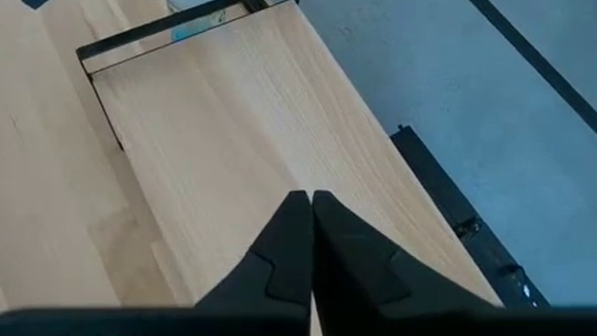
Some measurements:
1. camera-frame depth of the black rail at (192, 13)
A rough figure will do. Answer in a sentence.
The black rail at (192, 13) appears at a camera distance of 0.35 m.
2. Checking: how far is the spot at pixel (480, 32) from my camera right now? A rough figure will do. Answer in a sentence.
The distance from the camera to the spot at pixel (480, 32) comes out to 1.74 m.
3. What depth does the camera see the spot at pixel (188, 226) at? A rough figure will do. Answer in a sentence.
Relative to the camera, the spot at pixel (188, 226) sits at a depth of 0.32 m.
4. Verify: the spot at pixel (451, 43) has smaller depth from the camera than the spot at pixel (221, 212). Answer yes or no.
No.
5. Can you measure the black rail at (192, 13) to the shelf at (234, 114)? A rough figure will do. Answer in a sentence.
From the black rail at (192, 13) to the shelf at (234, 114) it is 0.09 m.
